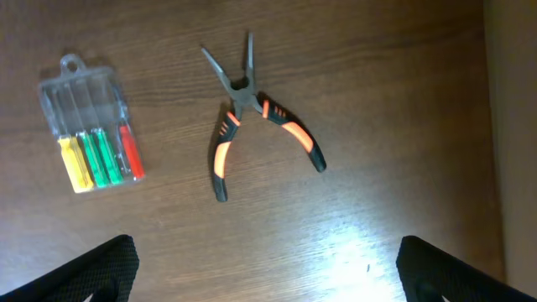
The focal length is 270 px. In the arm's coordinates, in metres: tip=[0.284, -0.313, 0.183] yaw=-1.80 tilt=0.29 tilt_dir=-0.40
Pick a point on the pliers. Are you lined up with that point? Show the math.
Pliers: at (247, 97)
Where the gripper would land: (257, 157)
Error right in the picture ≈ -0.010 m
Error up in the picture ≈ 0.061 m
Picture right, in the arm's axes = (cos(yaw), sin(yaw)) = (cos(-1.80), sin(-1.80)) = (-0.227, -0.974)
Picture up, in the arm's axes = (-sin(yaw), cos(yaw)) = (0.974, -0.227)
Move = error right × picture right + error up × picture up = -0.010 × (-0.227, -0.974) + 0.061 × (0.974, -0.227) = (0.062, -0.004) m
New position = tip + move = (0.284, -0.313) + (0.062, -0.004) = (0.346, -0.317) m
Length of the move = √(0.062² + (-0.004)²) = 0.062 m
Lined up (within 0.02 m)? 0.062 ≥ 0.02, so no
